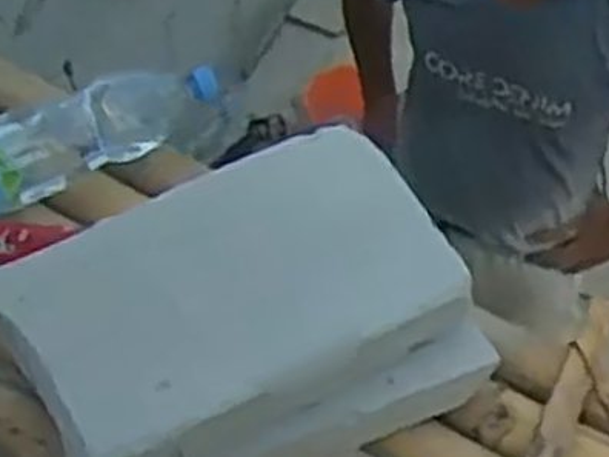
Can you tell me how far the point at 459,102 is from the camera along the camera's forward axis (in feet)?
5.97

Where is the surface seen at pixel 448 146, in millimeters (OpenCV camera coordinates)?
(221, -125, 1858)

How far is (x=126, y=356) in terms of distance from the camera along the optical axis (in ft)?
2.97

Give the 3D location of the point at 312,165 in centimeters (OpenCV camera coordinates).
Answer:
(0.7, -5.3, 100.4)

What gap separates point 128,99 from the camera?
1.19m

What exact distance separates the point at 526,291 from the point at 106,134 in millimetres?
1323

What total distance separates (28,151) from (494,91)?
0.83m

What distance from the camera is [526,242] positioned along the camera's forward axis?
6.934 feet

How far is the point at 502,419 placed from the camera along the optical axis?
1075 mm

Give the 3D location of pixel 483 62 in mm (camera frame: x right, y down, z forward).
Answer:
(261, -242, 1761)

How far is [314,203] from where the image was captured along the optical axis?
39.16 inches

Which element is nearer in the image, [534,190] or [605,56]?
[605,56]

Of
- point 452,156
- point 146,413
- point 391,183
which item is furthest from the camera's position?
point 452,156

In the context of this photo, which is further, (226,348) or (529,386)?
(529,386)

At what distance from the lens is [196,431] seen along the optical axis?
0.91 m

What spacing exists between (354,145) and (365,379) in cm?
19.9

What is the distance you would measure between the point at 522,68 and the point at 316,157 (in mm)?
809

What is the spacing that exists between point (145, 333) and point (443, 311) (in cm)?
24.3

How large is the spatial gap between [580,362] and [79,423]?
440 millimetres

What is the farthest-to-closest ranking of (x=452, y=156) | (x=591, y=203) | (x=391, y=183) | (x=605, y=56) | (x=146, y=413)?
(x=591, y=203), (x=452, y=156), (x=605, y=56), (x=391, y=183), (x=146, y=413)

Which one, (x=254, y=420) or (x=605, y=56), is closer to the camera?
(x=254, y=420)

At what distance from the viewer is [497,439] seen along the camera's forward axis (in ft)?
3.54

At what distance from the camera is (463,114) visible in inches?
71.98
